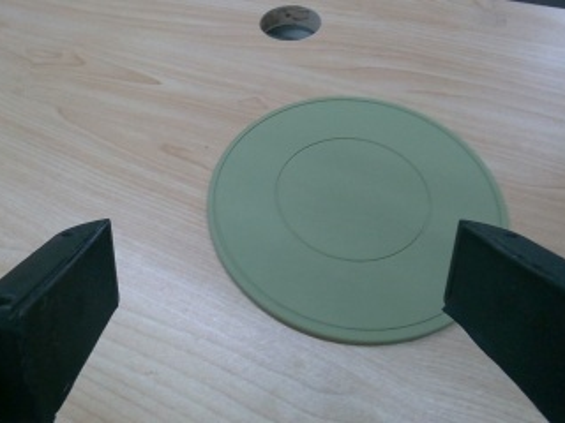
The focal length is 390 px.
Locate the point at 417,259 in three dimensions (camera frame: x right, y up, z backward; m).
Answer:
(0.066, -0.024, -0.197)

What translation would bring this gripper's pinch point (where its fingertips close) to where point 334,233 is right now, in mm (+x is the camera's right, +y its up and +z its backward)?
(28, -5, -91)

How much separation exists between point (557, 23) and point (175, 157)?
303 mm

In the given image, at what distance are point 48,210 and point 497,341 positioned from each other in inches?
8.97

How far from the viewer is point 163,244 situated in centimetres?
20.5

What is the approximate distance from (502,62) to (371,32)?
9.5 centimetres

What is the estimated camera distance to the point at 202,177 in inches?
9.03

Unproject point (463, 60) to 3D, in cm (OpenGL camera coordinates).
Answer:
(12.9, 10.8, -28.6)

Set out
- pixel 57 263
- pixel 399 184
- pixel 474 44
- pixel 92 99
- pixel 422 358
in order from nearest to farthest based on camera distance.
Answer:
pixel 57 263
pixel 422 358
pixel 399 184
pixel 92 99
pixel 474 44

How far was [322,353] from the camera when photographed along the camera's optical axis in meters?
0.176

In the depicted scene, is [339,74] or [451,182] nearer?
[451,182]

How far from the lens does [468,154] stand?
233 mm

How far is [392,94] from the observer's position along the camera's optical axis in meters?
0.268

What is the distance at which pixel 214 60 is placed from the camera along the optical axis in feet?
0.948

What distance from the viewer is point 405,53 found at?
11.44 inches

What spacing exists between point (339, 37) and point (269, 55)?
0.058 m

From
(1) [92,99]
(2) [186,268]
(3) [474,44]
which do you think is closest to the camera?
(2) [186,268]

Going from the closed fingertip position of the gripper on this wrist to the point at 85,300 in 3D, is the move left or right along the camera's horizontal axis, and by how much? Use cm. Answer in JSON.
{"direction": "left", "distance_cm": 3.8}

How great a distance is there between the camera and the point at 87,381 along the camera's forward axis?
0.167m

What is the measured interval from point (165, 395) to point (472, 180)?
0.635 feet

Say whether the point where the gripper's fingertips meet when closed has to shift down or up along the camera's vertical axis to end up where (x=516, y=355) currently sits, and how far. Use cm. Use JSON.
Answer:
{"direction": "down", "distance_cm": 2.1}

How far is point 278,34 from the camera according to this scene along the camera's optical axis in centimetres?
33.5

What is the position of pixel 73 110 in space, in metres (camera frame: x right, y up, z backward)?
(-0.150, 0.073, -0.261)

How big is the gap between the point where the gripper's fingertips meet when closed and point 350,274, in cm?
9.0

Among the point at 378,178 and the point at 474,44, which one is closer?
the point at 378,178

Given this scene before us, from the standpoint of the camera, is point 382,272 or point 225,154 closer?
point 382,272
